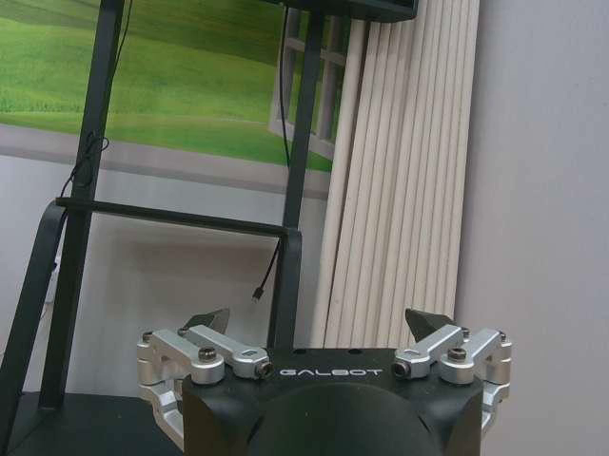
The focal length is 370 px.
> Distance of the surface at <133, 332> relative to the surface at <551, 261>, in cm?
103.9 centimeters
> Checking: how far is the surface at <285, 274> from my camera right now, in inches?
33.5 inches
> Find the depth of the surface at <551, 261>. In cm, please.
73.0 centimeters
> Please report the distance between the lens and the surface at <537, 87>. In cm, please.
82.5 centimeters
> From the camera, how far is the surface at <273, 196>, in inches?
43.2 inches
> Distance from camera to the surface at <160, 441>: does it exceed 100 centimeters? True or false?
false
